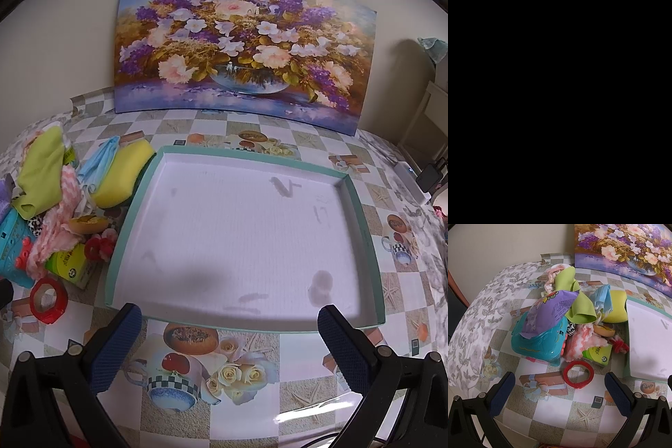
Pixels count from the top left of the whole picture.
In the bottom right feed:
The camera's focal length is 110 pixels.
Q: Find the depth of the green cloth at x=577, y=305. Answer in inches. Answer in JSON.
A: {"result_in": 6.6}
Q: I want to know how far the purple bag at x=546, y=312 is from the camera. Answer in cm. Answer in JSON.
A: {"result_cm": 11.6}
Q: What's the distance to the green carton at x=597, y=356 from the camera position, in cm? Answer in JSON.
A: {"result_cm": 18.8}
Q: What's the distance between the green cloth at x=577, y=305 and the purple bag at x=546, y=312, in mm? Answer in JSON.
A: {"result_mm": 72}
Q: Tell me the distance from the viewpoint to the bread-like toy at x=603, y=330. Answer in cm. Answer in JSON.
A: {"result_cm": 19.7}
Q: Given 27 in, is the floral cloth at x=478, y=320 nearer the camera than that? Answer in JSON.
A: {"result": true}
